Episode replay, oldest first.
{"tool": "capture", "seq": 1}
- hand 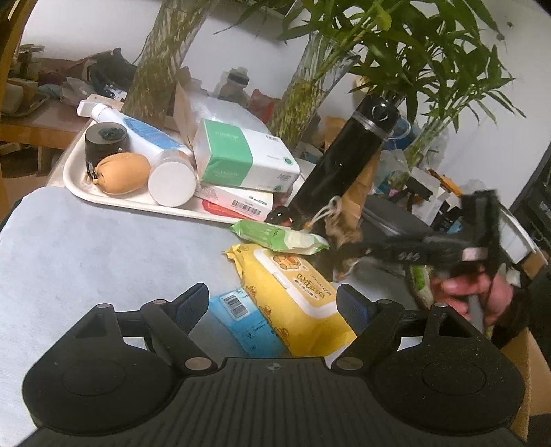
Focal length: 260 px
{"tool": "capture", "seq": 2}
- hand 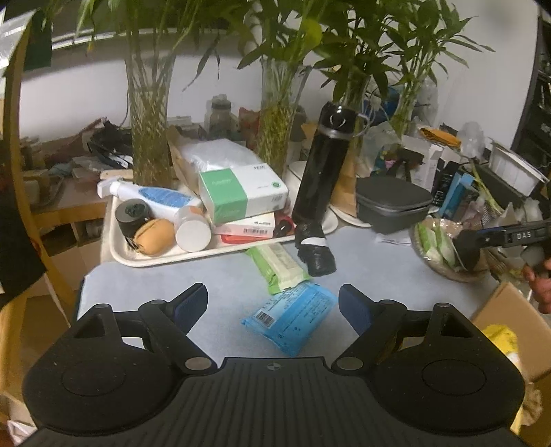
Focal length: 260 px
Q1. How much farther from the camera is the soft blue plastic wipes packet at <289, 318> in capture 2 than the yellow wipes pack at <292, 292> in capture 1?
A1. 103 millimetres

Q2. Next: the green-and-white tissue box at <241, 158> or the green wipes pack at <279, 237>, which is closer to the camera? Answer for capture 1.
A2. the green wipes pack

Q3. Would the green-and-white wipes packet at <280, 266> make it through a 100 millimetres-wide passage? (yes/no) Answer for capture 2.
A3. yes

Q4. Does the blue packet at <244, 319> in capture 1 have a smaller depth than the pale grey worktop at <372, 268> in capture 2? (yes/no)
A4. yes

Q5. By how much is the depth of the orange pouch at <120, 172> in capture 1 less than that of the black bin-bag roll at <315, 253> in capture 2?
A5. 169 millimetres

